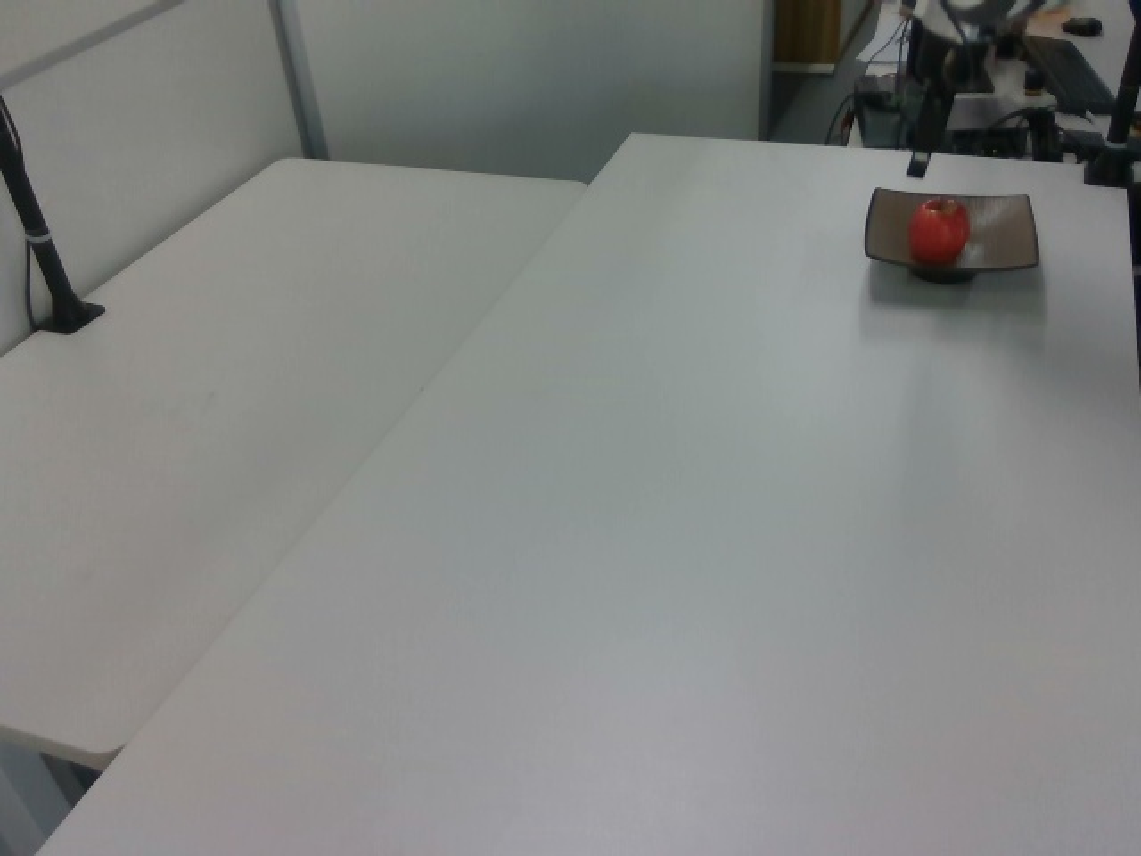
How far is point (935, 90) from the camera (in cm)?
127.3
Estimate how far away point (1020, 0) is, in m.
1.08
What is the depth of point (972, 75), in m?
1.26
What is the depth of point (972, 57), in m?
1.25
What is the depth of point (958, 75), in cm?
125.8
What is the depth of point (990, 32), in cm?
122.6
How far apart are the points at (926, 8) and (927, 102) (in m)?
0.10
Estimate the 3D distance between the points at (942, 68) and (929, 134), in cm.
14.0
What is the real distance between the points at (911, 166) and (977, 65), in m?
0.13
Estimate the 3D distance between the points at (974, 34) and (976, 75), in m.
0.06
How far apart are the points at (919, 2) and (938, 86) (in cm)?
9.7
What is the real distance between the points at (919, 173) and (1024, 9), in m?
0.25
